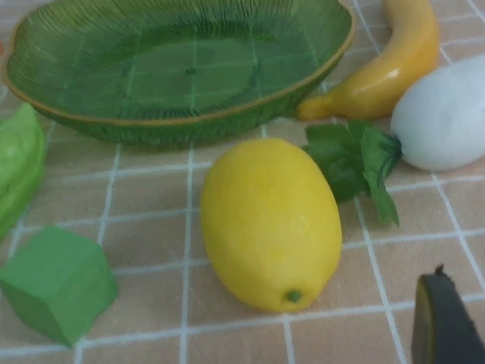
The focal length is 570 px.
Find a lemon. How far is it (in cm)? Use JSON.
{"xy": [268, 206], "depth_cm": 24.3}
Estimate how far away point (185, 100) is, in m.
0.416
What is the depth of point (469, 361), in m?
0.082
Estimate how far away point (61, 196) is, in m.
0.348
